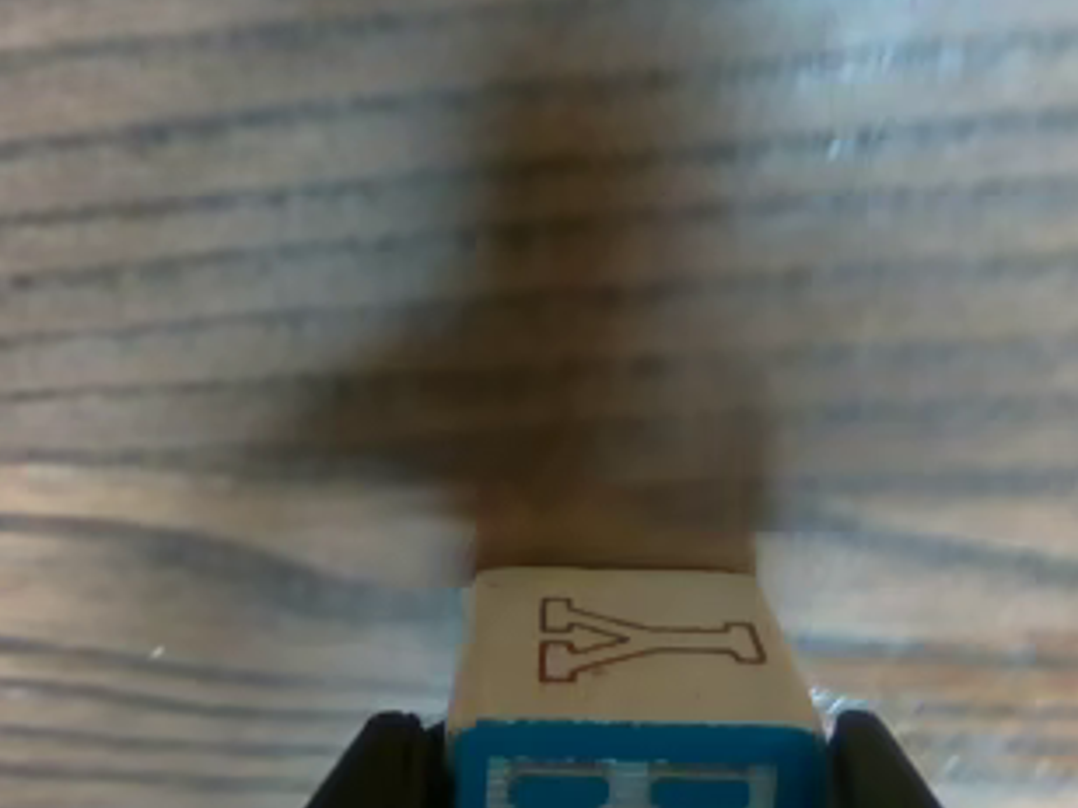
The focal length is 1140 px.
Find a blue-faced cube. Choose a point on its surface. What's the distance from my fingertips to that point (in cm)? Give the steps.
Where the fingertips would meet: pixel (579, 783), depth: about 9.5 cm
Blue-faced cube: pixel (631, 715), depth: about 8.2 cm
Forward = object depth - fingertip depth = 8.2 - 9.5 = -1.3 cm
Right of the fingertips: about 0.4 cm
Down from the fingertips: about -0.9 cm
Distance = sqrt(forward^2 + right^2 + down^2) = sqrt((-1.3)^2 + 0.4^2 + (-0.9)^2) = 1.6 cm
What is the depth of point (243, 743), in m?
0.13
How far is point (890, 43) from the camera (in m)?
0.11
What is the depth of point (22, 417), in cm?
11.8
